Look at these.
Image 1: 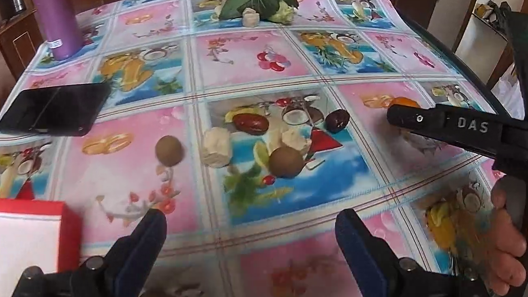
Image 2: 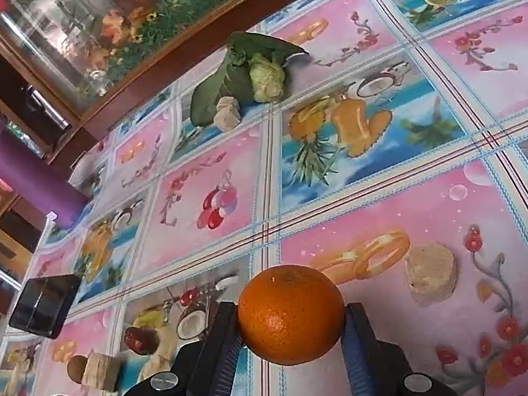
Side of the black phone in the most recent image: left.
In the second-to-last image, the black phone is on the left.
